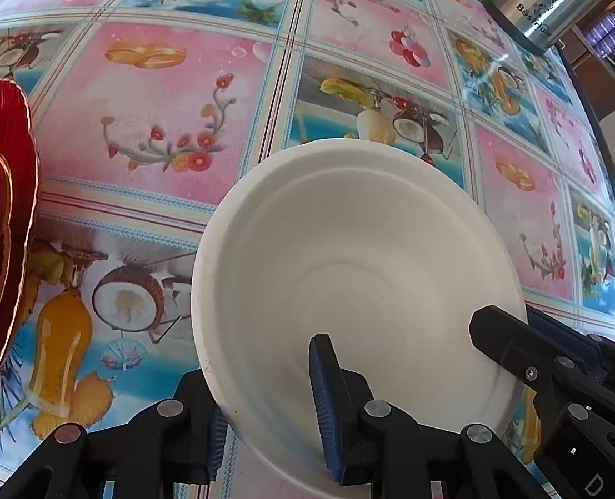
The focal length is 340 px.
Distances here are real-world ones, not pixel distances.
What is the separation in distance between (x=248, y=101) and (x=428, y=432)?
0.596ft

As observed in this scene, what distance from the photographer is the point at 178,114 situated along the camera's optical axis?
16.7 cm

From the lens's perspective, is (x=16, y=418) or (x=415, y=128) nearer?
(x=16, y=418)

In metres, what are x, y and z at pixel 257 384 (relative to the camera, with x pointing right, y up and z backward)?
(-0.013, -0.037, -0.089)

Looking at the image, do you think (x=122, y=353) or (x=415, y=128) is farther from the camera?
(x=415, y=128)

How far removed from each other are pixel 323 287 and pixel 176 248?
6.8 centimetres

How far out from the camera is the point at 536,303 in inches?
8.36

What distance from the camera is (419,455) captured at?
61 millimetres

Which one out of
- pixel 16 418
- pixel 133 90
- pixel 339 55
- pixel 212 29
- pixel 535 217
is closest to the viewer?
pixel 16 418

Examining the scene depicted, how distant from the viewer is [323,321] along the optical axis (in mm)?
141

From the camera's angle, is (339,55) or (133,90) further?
(339,55)

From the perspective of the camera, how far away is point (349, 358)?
13.9 centimetres

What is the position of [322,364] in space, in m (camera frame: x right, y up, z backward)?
(0.005, -0.034, -0.098)

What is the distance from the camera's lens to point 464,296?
138mm

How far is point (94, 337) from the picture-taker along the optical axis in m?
0.12

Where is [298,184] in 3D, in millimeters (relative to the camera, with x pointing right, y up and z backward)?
(-3, 24, -126)

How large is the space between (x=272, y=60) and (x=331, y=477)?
0.22 m

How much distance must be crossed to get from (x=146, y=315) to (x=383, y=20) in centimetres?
29.9

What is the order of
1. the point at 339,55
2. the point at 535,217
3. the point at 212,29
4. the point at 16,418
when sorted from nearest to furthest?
the point at 16,418, the point at 212,29, the point at 339,55, the point at 535,217

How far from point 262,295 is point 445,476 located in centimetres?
8.6

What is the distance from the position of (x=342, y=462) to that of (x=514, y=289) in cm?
10.4

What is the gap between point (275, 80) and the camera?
193 mm

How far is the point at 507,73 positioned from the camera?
0.31 m
